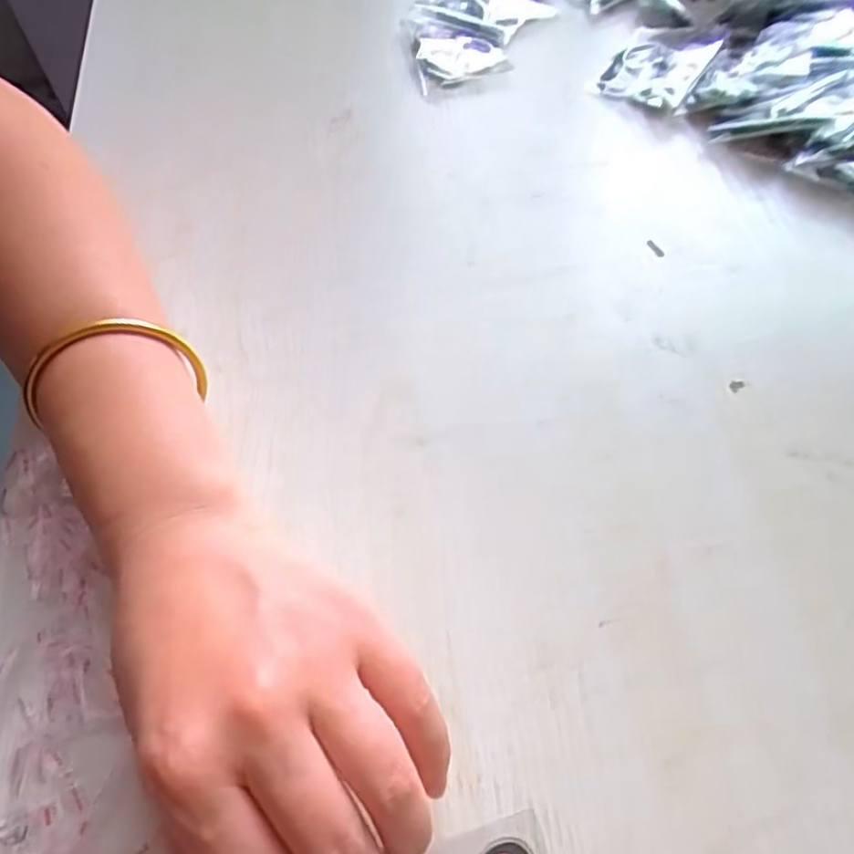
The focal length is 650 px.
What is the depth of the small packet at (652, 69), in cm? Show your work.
Opposite edges: (596, 91), (724, 34)
Real size ≈ 8.4 cm
Size in pixels = √((724 − 596)² + (91 − 34)²) = 140 px
Depth = focal length × real size ÷ size in pixels = 650 × 8.4 ÷ 140 = 39.0 cm
